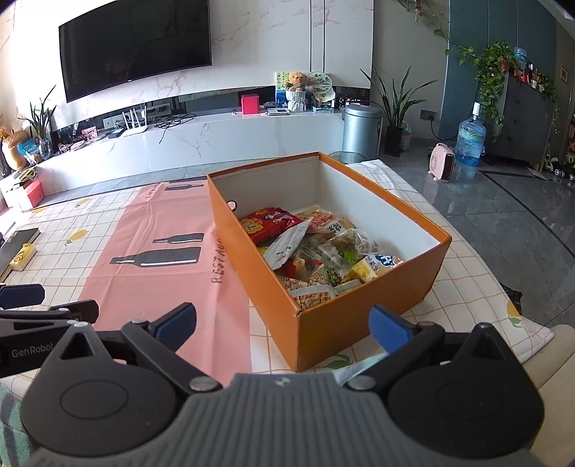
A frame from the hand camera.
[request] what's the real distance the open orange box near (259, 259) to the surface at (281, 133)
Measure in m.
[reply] approx. 1.67 metres
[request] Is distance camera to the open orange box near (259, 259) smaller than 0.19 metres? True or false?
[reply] false
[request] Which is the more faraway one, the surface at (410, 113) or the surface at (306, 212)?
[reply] the surface at (410, 113)
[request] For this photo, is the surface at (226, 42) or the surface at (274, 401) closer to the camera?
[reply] the surface at (274, 401)
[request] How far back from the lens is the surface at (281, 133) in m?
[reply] approx. 1.74 metres
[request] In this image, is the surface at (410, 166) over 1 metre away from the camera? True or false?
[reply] true
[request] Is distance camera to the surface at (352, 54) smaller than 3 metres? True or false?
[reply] true
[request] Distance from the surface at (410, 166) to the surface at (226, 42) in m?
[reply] approx. 1.60 metres
